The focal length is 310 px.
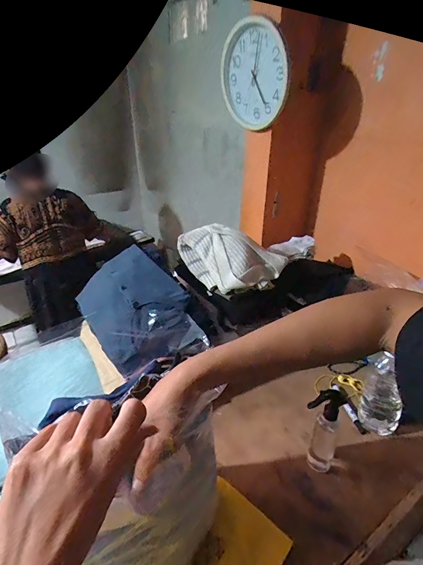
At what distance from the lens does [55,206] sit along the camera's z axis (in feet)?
5.166

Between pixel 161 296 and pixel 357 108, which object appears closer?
pixel 161 296

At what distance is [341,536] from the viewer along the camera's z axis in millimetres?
556

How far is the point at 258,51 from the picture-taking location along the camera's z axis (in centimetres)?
105.9

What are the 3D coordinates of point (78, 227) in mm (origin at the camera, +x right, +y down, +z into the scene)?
(-746, -305, 1747)

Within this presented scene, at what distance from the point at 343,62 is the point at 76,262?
1630 millimetres

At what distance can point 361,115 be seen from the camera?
119.0cm

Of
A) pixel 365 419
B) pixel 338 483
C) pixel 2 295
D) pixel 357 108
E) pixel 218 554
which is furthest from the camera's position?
pixel 2 295

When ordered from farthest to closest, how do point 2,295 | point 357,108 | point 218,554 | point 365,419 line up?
point 2,295 > point 357,108 > point 365,419 > point 218,554

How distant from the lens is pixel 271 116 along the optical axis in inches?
43.21

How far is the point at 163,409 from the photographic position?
0.306 metres

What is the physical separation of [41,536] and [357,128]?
1504 mm

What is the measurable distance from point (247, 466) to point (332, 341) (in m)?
0.469

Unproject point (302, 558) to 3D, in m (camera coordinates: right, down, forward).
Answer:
(0.152, 0.462, 0.523)

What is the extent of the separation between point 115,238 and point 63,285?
505mm

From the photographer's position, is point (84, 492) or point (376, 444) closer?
point (84, 492)

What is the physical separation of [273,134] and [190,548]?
164.9 centimetres

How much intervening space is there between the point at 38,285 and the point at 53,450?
1.650 metres

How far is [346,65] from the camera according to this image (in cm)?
137.6

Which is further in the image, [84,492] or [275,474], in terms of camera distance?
[275,474]

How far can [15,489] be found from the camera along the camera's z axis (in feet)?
0.627

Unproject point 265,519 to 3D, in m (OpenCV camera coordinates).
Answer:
(0.095, 0.423, 0.557)

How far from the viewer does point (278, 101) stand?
106.2cm
